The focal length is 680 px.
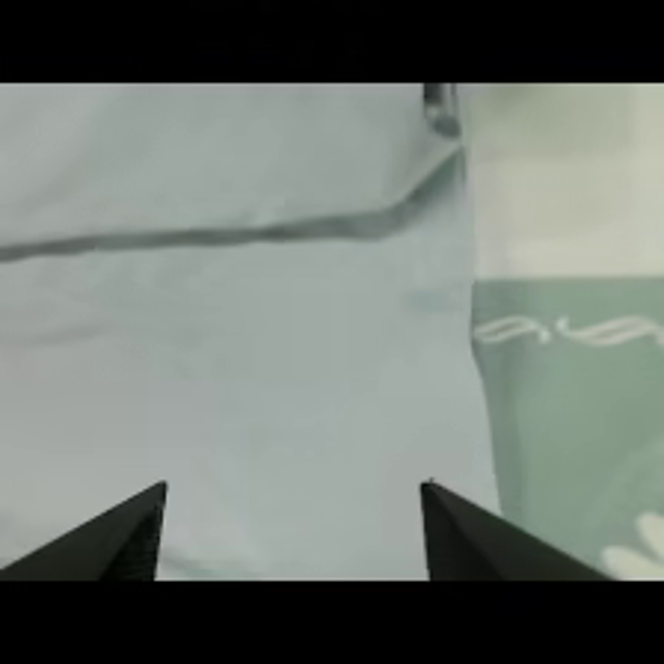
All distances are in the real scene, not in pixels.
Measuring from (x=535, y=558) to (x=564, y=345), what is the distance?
0.112 metres

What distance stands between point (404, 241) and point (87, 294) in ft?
0.559

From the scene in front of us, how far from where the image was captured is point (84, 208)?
0.317 metres

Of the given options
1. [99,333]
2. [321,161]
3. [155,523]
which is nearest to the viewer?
[155,523]

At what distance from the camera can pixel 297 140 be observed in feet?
0.821

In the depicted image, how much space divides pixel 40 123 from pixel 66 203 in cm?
3.6

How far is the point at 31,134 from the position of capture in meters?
0.313

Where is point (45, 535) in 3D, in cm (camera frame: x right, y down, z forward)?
(-15.7, 10.8, 44.0)

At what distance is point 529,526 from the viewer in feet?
0.879

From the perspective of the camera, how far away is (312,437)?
30.5 centimetres

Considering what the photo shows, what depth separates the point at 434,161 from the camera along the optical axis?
230 millimetres

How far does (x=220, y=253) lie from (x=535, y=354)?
13.4 centimetres

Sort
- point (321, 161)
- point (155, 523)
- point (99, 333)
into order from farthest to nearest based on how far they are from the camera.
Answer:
point (99, 333), point (321, 161), point (155, 523)

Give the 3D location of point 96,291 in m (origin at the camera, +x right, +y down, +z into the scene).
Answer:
(-0.095, -0.038, 0.336)

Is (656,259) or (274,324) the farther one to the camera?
(274,324)

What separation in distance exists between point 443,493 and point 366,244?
0.108 metres

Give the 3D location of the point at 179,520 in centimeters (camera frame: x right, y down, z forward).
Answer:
(-6.0, 8.3, 37.3)

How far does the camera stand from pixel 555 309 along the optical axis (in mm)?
230

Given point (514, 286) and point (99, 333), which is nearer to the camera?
point (514, 286)

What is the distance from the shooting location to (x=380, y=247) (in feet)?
0.829

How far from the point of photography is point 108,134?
29.2cm

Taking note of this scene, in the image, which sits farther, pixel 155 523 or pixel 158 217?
pixel 158 217

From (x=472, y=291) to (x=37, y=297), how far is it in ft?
0.756
